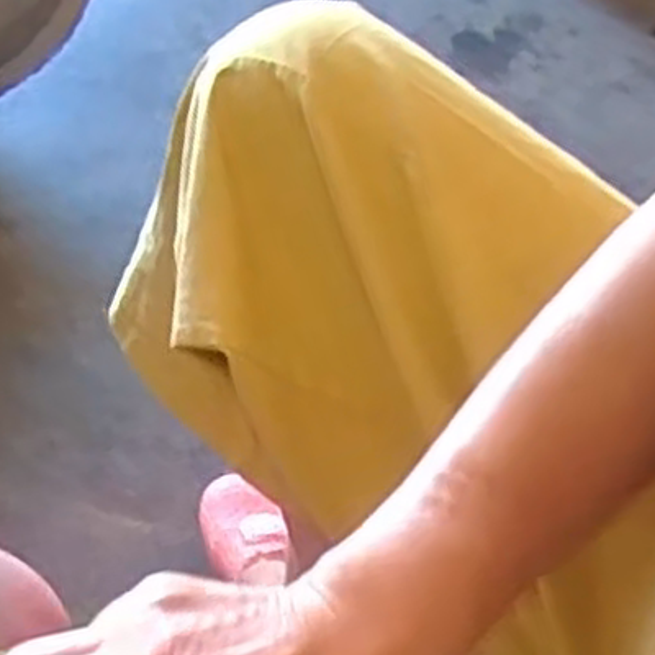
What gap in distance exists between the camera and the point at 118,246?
1125mm

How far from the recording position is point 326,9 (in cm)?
56.7

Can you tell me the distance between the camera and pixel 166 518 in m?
0.933

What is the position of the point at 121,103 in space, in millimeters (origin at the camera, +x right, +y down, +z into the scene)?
(-225, -242, 1276)

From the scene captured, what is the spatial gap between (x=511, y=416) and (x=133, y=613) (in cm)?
14.4

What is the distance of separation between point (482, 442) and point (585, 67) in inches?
36.52

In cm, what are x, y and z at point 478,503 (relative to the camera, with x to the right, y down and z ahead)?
(4.9, 5.9, 39.9)

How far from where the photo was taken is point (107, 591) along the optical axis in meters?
0.890

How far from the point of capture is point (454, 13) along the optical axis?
1339mm

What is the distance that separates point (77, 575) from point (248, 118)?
1.614 ft

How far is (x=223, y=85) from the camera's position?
55.5cm

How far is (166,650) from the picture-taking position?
36.7cm

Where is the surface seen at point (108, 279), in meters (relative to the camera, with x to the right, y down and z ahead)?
(-0.204, -0.045, 1.082)

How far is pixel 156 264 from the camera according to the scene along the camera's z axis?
0.672 m

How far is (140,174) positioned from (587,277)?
821 millimetres

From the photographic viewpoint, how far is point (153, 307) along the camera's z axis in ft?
2.252
